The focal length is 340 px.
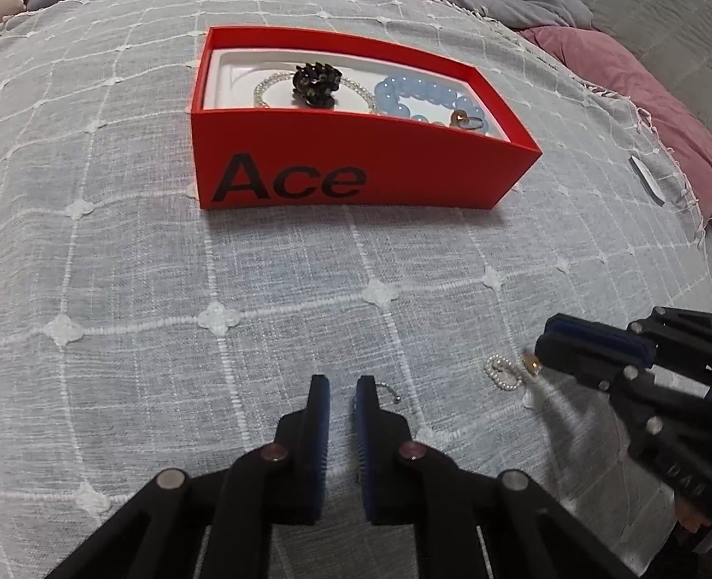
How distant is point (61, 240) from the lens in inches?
4.61

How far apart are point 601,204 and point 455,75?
0.213 metres

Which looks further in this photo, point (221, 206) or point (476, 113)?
point (476, 113)

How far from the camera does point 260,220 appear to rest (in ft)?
0.505

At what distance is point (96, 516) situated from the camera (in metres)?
0.077

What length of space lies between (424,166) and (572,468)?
183 millimetres

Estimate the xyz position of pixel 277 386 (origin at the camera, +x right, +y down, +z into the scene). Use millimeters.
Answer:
(-30, 37, 124)

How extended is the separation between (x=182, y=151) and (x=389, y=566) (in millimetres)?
226

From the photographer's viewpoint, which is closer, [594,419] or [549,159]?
[594,419]

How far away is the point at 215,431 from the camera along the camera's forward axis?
10.9 centimetres

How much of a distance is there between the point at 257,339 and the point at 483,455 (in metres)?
0.113

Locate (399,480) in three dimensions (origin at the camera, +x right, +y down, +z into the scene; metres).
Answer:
(0.011, 0.045, 0.070)

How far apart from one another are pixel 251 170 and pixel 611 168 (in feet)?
1.545

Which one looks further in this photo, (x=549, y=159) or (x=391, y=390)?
(x=549, y=159)

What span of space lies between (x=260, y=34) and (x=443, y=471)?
0.214 metres

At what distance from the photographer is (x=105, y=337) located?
4.29 inches

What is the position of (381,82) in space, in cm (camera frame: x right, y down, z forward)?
(1.6, -11.7, 16.5)

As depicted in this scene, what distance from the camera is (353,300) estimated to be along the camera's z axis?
14.9cm

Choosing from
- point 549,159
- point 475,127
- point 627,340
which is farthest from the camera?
point 549,159

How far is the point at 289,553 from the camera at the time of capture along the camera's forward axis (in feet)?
0.311

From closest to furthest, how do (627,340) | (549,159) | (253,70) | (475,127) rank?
(627,340)
(253,70)
(475,127)
(549,159)

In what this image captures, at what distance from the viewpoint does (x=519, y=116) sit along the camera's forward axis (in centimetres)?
30.1

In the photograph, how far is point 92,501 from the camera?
7.9cm
